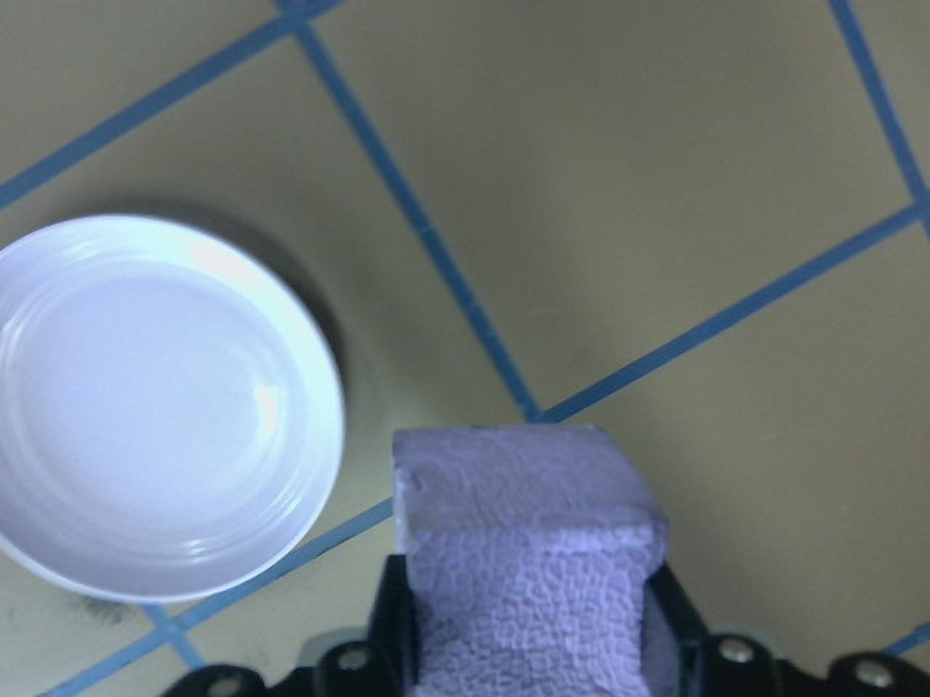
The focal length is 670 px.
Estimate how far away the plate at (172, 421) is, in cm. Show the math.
Physical span ≈ 19.3 cm
Edge pixels: (172, 222), (172, 600)
Span in the image = 600 - 222 = 378 px
Depth = focal length * physical span / span in the image = 670 * 19.3 / 378 = 34.2 cm
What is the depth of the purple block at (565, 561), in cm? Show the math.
Physical span ≈ 5.2 cm
Edge pixels: (407, 561), (660, 561)
Span in the image = 660 - 407 = 253 px
Depth = focal length * physical span / span in the image = 670 * 5.2 / 253 = 13.8 cm
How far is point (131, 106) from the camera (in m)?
0.33
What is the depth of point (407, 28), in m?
0.33
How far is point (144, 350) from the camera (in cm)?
34.5
